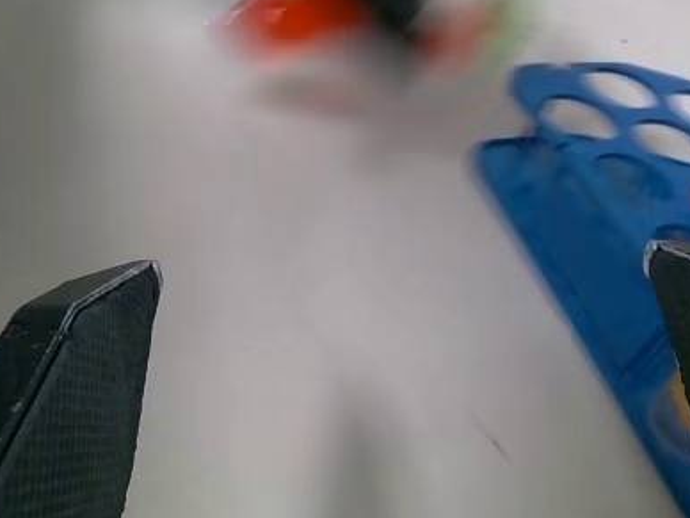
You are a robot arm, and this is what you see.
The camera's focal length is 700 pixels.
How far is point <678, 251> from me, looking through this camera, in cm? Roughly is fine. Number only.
10
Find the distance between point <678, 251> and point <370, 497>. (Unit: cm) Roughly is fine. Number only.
12
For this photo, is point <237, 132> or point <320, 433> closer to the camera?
point <320, 433>
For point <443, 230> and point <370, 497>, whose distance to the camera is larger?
point <443, 230>
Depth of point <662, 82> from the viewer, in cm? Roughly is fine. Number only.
28
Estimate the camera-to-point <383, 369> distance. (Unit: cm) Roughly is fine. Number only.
21
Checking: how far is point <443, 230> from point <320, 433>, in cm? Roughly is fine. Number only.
10
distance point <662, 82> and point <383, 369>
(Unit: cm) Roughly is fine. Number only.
17
